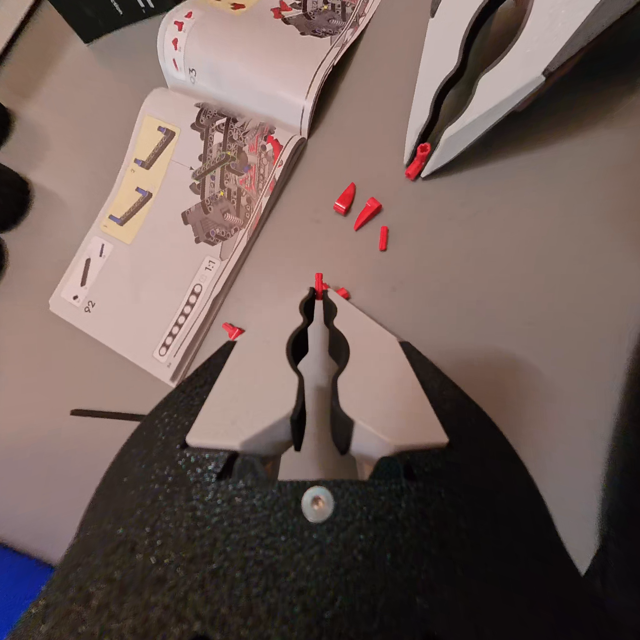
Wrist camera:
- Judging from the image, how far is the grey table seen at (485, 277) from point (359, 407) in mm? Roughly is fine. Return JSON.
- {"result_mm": 135}
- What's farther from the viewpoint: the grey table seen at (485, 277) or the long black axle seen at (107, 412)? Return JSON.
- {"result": "long black axle"}
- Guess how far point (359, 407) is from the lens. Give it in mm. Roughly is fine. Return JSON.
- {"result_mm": 73}
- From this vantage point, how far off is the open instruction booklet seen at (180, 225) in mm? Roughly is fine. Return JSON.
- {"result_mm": 197}
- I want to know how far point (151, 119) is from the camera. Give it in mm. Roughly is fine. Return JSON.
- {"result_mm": 203}
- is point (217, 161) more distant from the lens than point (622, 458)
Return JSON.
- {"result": true}
